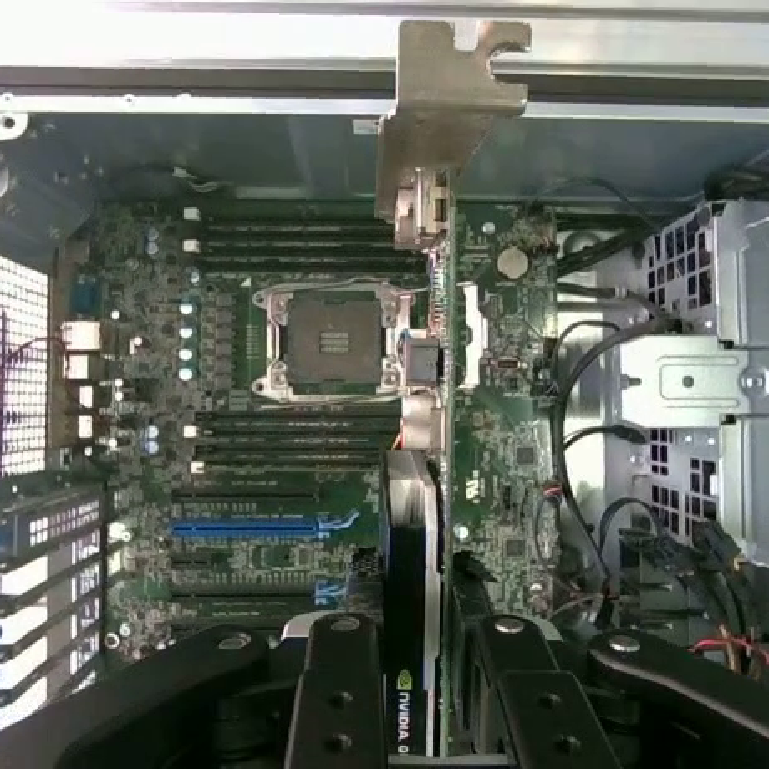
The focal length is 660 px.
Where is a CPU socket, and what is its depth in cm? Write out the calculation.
Position in the image: (331, 333)
Edges: (331, 285), (331, 402)
Span in the image = 402 - 285 = 117 px
True span ≈ 7.4 cm
Distance = focal length × true span / span in the image = 660 × 7.4 / 117 = 41.7 cm
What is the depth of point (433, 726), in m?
0.13
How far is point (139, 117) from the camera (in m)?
0.28
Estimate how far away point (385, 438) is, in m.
0.41
